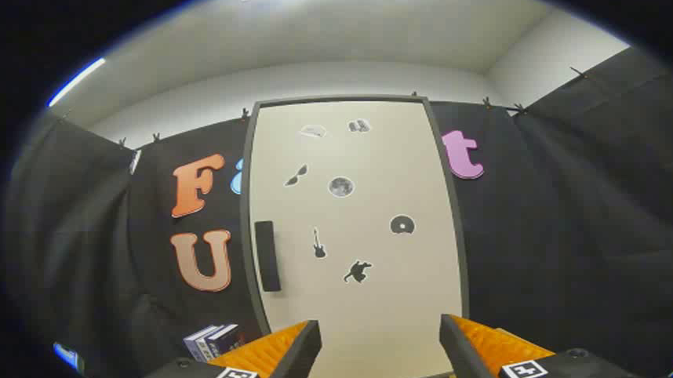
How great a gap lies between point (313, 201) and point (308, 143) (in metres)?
0.13

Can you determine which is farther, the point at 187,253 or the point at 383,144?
the point at 187,253

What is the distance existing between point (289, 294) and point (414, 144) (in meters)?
0.40

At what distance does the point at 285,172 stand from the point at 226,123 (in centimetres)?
94.5

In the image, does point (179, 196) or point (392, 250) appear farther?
point (179, 196)

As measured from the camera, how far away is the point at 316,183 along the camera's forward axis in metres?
0.47

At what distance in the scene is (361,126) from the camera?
0.50 m

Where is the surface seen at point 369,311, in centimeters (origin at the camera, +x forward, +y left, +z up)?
(40.4, -5.4, -24.8)

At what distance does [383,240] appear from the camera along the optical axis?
0.43 meters

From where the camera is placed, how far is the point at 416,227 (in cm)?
43.9

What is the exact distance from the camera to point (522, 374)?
0.161 feet

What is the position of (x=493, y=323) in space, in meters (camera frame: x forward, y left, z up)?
(0.777, -0.646, -0.622)

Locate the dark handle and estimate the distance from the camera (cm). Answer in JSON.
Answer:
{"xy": [267, 255], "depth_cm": 39.5}

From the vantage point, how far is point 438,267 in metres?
0.42

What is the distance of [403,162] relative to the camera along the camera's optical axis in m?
0.48

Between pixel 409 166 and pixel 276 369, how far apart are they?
44.9 cm

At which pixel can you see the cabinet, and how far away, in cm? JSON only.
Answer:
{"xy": [354, 241], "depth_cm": 43.3}

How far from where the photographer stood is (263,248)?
1.309ft

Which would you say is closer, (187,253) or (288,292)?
(288,292)
